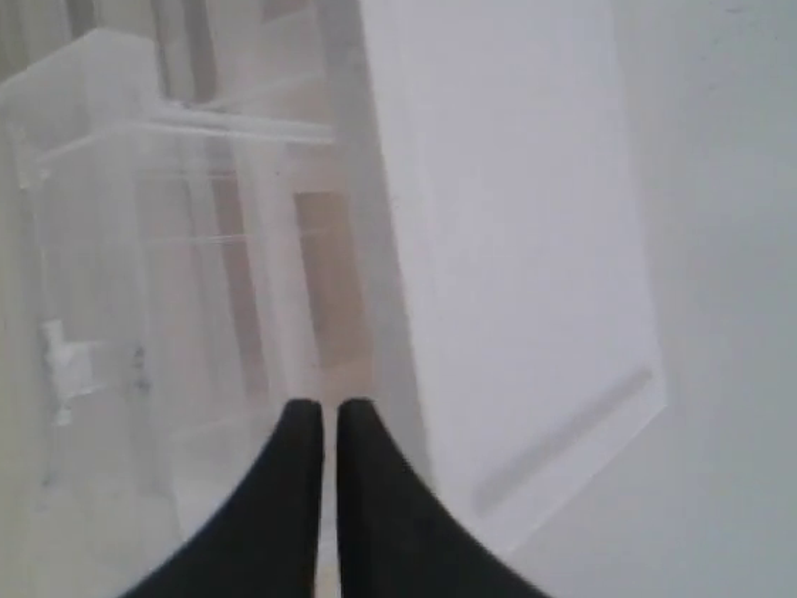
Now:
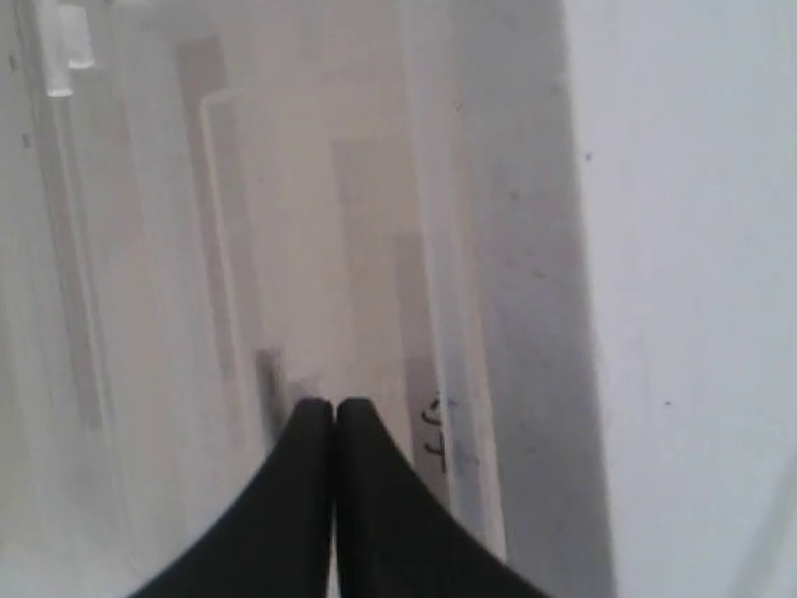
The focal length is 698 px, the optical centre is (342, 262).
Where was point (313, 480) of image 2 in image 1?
on the gripper
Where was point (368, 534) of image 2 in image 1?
on the gripper
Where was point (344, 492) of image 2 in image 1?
on the gripper
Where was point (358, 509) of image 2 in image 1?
on the gripper
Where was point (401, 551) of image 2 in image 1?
on the gripper
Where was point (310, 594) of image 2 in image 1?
on the gripper
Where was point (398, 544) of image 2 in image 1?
on the gripper
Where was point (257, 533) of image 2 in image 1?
on the gripper
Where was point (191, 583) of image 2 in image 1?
on the gripper
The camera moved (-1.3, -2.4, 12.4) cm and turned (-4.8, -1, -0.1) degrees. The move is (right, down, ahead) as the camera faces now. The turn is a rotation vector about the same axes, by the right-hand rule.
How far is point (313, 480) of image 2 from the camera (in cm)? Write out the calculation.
In image 1: it moves with the camera, so can't triangulate
Depth by eye ≈ 8.9 cm
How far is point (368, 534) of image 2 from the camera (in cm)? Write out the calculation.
In image 1: it moves with the camera, so can't triangulate
Depth by eye ≈ 7.8 cm
